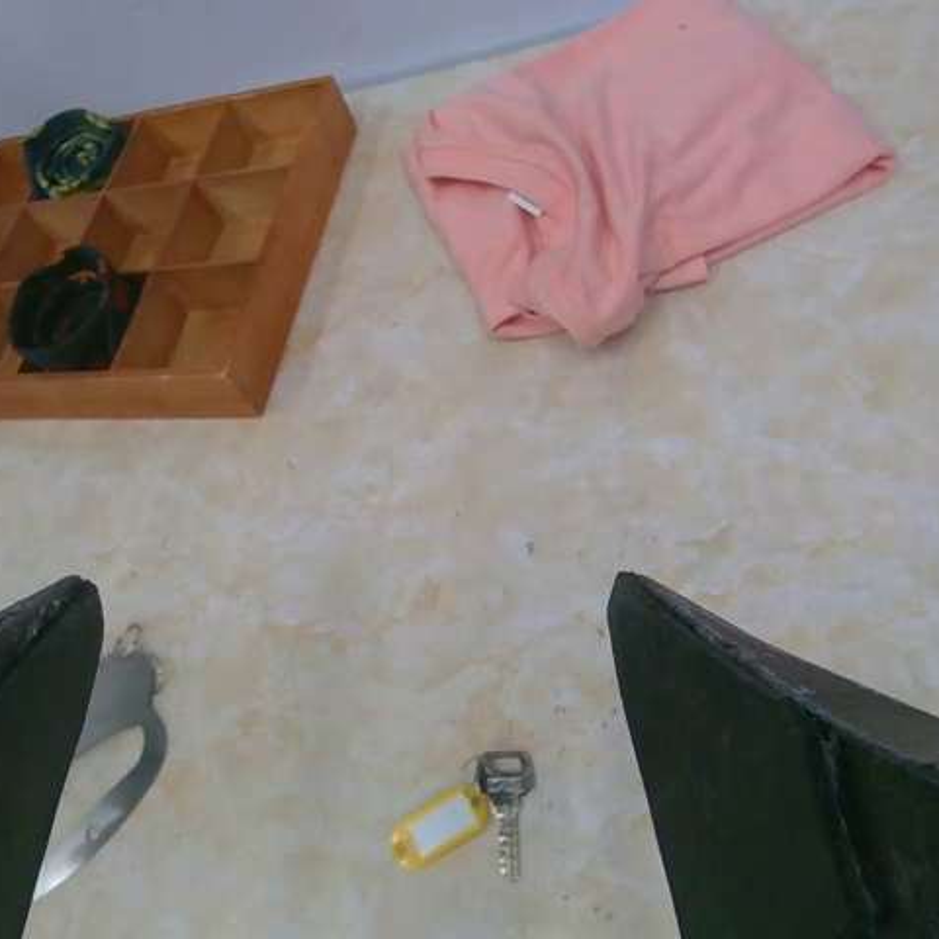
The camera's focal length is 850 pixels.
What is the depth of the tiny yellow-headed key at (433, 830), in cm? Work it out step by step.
Actual size ≈ 4.8 cm
Edge pixels: (394, 856), (484, 798)
Size in pixels = √((484 - 394)² + (856 - 798)²) = 107 px
Distance from the camera = focal length × actual size / size in pixels = 850 × 4.8 / 107 = 38.1 cm
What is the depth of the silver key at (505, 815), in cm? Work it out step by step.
Actual size ≈ 5.2 cm
Edge pixels: (505, 752), (505, 879)
Size in pixels = 879 - 752 = 127 px
Distance from the camera = focal length × actual size / size in pixels = 850 × 5.2 / 127 = 34.8 cm
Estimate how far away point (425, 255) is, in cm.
55.2
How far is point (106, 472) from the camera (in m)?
0.561
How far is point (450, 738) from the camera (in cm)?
39.4
